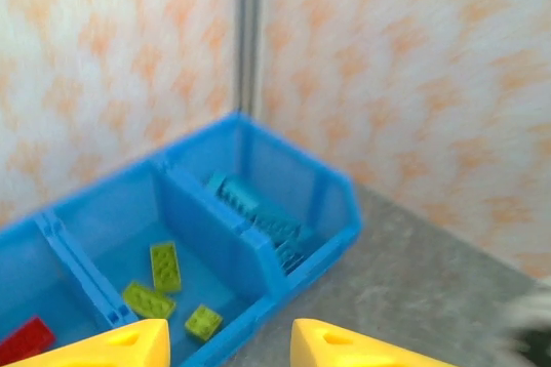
The approach-axis offset between the TCP and the red lego brick is 24.9 cm.
Taken left-right from the claw, the red lego brick is located 21.1 cm to the left.
